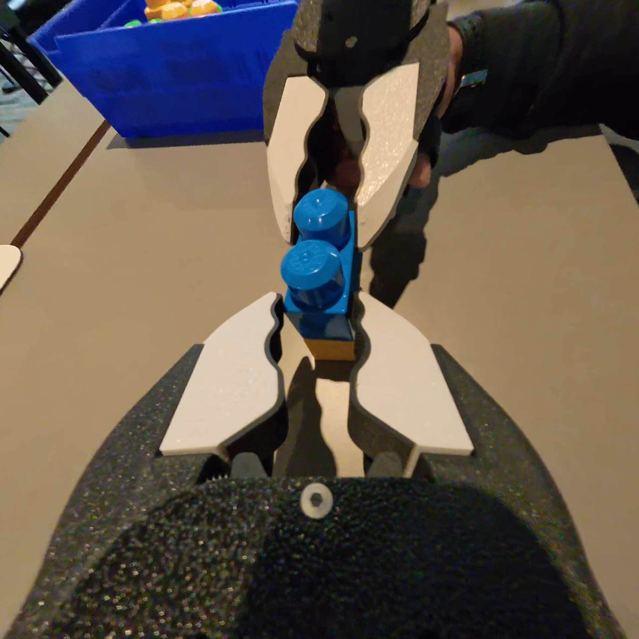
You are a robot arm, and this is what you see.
Question: Along the viewing direction, how far away is the spot at (610,121)? Measure in inches. Round it. Digits only.
Answer: 9

Question: Along the viewing direction, how far away is the spot at (441,336)? Measure in inches. Round it. Digits only.
Answer: 7

Question: Along the viewing direction, how far away is the spot at (283,353)? Measure in inches. Round it. Digits only.
Answer: 8

Question: Along the viewing direction, how far away is the spot at (356,61)? Measure in inches. Round it. Digits only.
Answer: 6

Question: Along the viewing direction, how far away is the spot at (109,268)? Measure in inches. Round it. Digits only.
Answer: 10

Question: Along the viewing direction, how far away is the spot at (74,170)? Measure in inches. Round it. Digits only.
Answer: 14

Question: What's the 3D distance the spot at (109,268) to the spot at (283,353)? Measure in inches. Round it. Digits only.
Answer: 8

